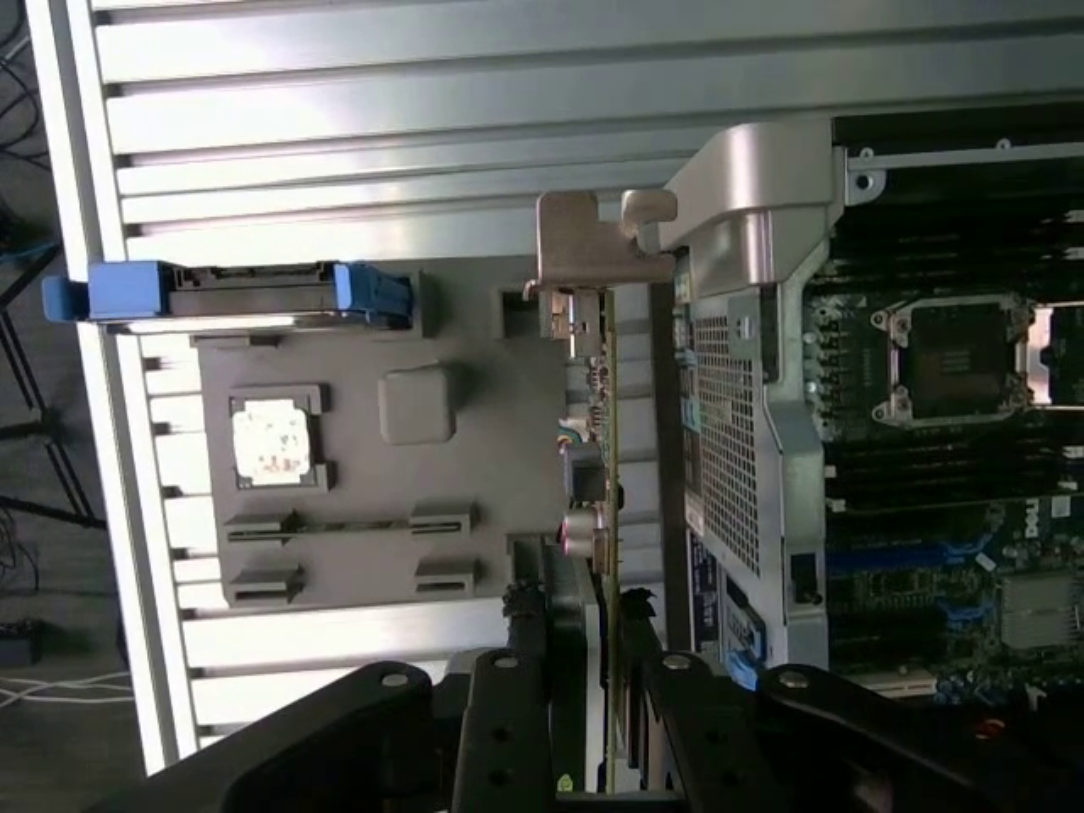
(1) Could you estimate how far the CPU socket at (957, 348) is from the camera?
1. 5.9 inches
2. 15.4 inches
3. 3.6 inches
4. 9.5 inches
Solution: 2
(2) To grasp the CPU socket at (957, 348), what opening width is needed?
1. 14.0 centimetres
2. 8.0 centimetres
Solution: 2
